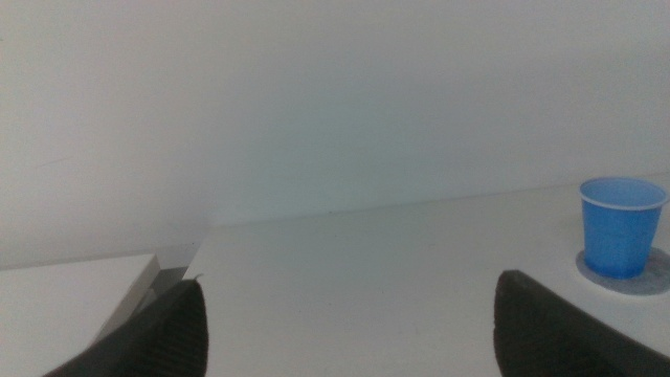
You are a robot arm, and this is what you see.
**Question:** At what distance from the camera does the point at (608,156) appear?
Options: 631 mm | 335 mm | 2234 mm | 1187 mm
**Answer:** 631 mm

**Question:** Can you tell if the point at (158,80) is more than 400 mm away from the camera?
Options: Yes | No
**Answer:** Yes

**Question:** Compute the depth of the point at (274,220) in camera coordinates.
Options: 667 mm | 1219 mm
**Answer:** 667 mm

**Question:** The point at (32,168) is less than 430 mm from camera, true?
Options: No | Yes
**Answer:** No

